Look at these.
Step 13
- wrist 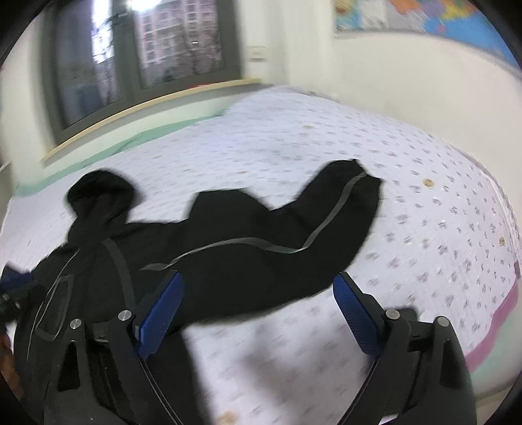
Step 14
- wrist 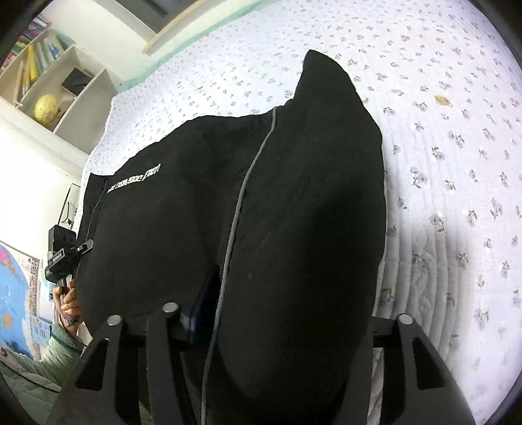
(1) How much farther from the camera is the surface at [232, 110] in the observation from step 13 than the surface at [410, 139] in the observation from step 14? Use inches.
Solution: 25.4 in.
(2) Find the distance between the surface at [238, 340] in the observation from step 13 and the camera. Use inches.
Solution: 9.9 in.
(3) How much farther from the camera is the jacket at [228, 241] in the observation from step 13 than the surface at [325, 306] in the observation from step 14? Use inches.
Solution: 9.8 in.
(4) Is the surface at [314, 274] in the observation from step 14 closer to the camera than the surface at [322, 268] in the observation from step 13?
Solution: Yes.
